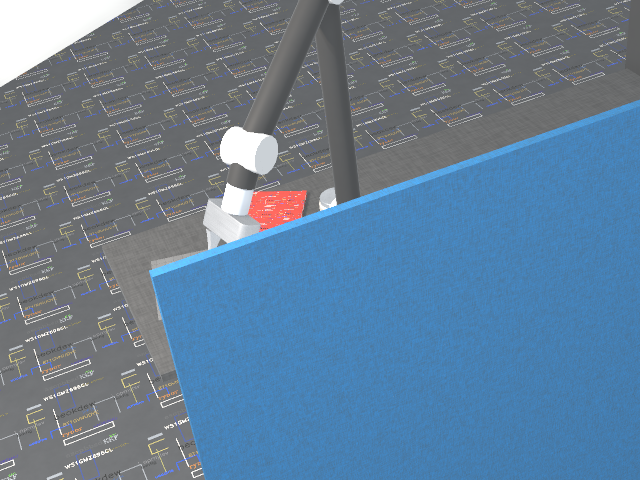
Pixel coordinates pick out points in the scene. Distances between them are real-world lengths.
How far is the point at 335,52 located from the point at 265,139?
32.5cm

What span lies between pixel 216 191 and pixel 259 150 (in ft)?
7.088

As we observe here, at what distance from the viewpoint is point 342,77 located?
2.178 m

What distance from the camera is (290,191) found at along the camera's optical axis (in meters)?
2.832

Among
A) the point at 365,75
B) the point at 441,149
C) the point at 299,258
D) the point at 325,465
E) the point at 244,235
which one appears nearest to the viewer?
the point at 299,258

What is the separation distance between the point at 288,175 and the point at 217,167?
0.314 m

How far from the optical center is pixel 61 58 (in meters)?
5.133

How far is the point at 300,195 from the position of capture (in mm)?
2812

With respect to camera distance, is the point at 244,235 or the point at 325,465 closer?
the point at 244,235

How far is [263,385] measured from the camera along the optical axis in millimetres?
1949

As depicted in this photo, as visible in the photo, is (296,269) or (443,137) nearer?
(296,269)

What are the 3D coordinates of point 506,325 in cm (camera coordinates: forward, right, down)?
(215.1, 39.4, 18.0)

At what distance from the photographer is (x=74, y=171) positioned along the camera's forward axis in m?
4.281

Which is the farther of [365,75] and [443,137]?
[365,75]

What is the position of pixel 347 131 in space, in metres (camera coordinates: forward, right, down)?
(2.261, 0.061, -0.241)

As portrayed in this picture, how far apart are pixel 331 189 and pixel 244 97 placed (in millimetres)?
2073

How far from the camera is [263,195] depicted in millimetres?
2830

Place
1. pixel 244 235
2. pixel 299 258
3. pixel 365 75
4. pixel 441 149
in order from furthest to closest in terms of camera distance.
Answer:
pixel 365 75, pixel 441 149, pixel 244 235, pixel 299 258

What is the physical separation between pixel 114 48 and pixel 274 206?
8.839 feet

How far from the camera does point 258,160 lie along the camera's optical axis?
1.920 meters

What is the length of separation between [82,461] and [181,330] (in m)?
1.395

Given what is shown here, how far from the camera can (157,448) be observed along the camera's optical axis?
302.2 cm

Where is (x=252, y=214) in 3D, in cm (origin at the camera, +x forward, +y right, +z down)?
(276.5, -18.3, -6.9)
